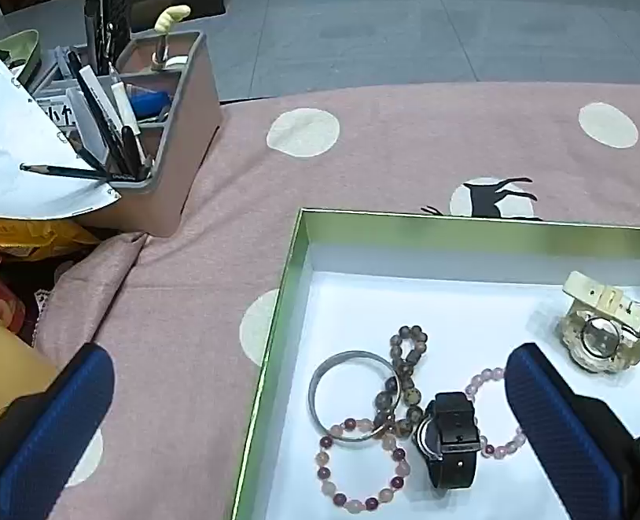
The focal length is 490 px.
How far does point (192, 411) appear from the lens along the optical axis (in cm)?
31.1

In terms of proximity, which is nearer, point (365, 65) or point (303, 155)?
point (303, 155)

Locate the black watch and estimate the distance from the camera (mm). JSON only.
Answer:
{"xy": [447, 438], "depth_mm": 228}

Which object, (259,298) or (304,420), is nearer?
(304,420)

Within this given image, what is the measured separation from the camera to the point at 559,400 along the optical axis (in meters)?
0.09

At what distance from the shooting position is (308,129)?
45.8cm

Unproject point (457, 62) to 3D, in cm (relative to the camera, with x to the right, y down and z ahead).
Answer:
(39.5, -55.3, 125.4)

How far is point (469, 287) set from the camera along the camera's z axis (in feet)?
1.13

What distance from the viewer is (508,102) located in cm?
46.0

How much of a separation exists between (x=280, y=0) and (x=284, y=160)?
4.514 feet

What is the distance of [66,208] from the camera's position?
314mm

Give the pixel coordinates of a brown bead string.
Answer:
(406, 375)

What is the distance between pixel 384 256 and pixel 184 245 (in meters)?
0.17

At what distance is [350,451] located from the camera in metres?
0.29

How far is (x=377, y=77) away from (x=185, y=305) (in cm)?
105.4

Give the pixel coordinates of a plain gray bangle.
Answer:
(353, 396)

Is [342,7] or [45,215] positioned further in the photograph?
[342,7]

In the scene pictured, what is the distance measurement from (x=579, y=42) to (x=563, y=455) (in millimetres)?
1630

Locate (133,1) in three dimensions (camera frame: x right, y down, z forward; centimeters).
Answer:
(-65.7, -89.1, 142.8)

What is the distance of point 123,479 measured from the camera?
283 mm
